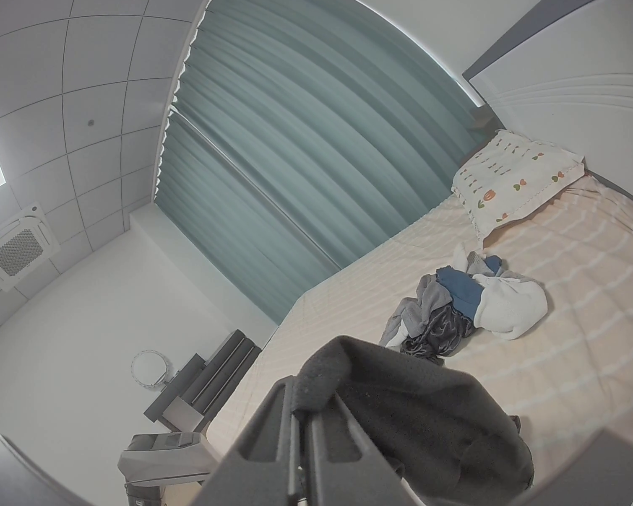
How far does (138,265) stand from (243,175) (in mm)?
2278

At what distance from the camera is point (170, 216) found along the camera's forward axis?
2932 millimetres

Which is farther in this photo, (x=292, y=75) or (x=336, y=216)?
(x=336, y=216)

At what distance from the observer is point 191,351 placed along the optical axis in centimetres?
258.2

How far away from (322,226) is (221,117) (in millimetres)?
1431

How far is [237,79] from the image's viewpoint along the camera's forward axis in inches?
59.36

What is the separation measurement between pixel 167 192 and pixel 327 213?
2411 mm

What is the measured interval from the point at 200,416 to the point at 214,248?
7.634 feet

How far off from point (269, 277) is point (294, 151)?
5.149 ft

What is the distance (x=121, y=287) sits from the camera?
237.1 centimetres

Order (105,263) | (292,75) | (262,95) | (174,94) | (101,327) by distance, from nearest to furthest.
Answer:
(292,75)
(262,95)
(174,94)
(101,327)
(105,263)

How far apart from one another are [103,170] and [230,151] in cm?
151.4

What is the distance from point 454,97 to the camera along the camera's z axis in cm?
111.4

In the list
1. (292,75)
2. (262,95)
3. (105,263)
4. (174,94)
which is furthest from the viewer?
(105,263)

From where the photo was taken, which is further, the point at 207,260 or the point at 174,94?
the point at 207,260

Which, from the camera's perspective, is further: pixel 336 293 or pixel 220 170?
pixel 220 170

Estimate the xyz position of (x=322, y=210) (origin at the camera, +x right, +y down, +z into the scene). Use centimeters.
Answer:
(5.5, -37.7, 193.7)

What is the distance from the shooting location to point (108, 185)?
6.077ft

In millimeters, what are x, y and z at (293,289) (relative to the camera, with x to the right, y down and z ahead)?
(-282, 446, 2656)

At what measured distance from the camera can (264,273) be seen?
8.907 ft

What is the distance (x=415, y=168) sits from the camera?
1458 millimetres

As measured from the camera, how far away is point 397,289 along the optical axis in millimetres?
886

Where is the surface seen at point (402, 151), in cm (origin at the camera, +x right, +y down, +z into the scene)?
(61.9, -71.9, 143.1)
